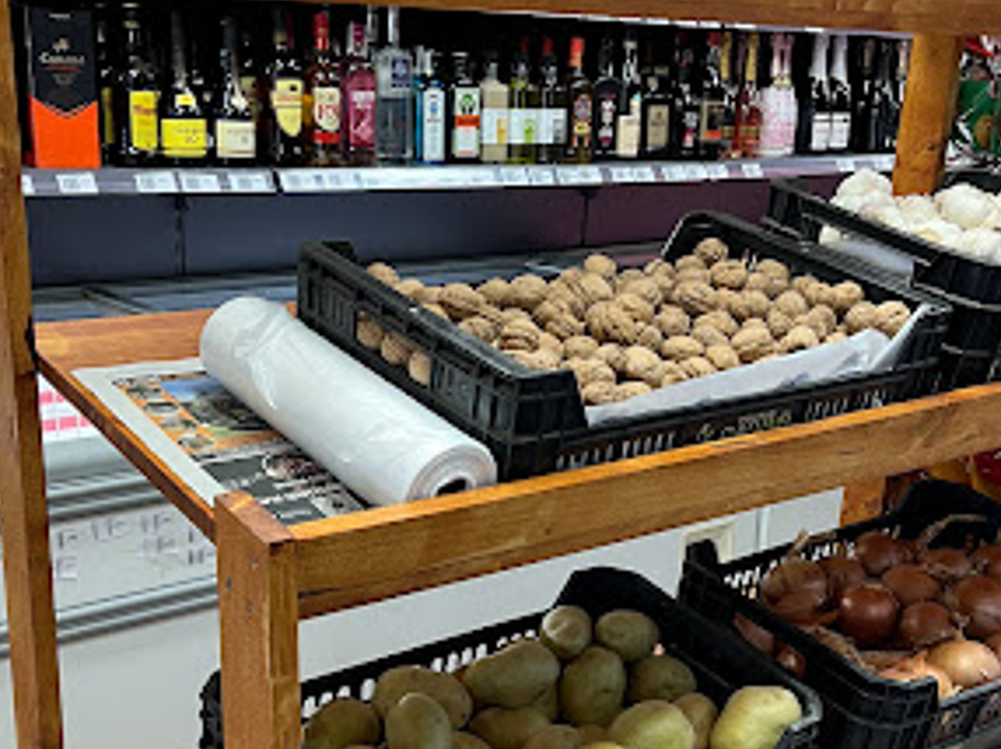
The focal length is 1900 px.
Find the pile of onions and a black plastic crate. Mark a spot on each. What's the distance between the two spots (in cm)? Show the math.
Pile of onions: at (925, 607), depth ≈ 205.2 cm
Black plastic crate: at (554, 397), depth ≈ 144.2 cm
Difference in the image plane ≈ 45.8 cm
Depth difference = 205.2 − 144.2 = 61.0 cm
Distance = √(difference in the image plane² + depth difference²) = √(45.8² + 61.0²) = 76.3 cm
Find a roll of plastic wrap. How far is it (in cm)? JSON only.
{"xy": [337, 407], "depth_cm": 146.5}
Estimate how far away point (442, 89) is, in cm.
326.1
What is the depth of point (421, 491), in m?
1.394
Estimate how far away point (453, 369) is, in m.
1.473
